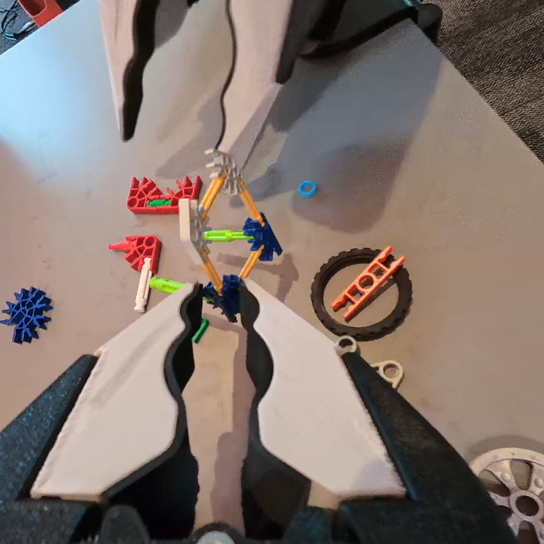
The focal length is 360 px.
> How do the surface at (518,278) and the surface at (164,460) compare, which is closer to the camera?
the surface at (164,460)
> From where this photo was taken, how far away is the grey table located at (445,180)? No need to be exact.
approximately 200 millimetres
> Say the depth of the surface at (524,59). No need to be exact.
approximately 1115 millimetres
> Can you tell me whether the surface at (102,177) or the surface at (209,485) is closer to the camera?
the surface at (209,485)
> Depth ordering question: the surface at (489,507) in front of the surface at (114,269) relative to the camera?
yes
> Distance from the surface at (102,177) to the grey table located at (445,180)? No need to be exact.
approximately 215 millimetres
